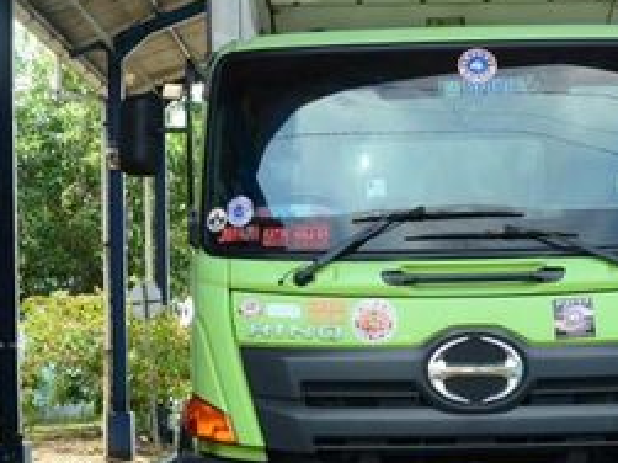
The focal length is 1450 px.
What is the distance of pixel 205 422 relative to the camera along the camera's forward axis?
18.1ft

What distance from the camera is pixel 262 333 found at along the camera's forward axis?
212 inches

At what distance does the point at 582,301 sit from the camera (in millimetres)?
5331

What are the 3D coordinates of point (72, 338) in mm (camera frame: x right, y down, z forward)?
(-3280, 1488, 20008)

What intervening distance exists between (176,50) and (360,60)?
52.2ft

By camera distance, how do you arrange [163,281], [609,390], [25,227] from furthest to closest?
[25,227], [163,281], [609,390]

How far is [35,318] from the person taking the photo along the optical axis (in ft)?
66.7

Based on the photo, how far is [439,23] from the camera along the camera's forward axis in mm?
6475

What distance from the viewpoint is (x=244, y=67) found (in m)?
5.89

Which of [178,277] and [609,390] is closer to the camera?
[609,390]

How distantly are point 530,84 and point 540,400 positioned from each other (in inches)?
50.9

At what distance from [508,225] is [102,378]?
1536cm

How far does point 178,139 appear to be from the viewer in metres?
28.5

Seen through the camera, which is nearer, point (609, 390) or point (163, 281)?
point (609, 390)

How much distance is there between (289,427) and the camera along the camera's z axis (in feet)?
17.4

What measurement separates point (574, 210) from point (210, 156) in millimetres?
1447

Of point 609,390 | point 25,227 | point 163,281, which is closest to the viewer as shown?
point 609,390

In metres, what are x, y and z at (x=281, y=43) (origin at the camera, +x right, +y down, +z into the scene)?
(-0.11, -0.75, 5.88)

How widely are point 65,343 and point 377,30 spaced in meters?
14.7

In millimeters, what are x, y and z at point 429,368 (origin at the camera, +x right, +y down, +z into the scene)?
(436, 496, 5235)

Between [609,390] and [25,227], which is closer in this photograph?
[609,390]

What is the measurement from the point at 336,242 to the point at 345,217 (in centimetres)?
11

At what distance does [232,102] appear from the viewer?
5.88 metres
